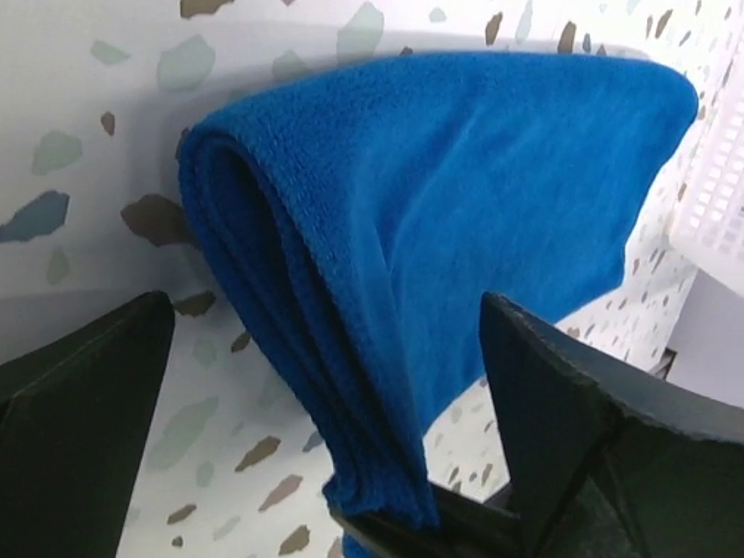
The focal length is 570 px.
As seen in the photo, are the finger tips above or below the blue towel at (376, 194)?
below
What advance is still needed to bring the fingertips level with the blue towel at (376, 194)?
34mm
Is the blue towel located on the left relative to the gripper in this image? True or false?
false
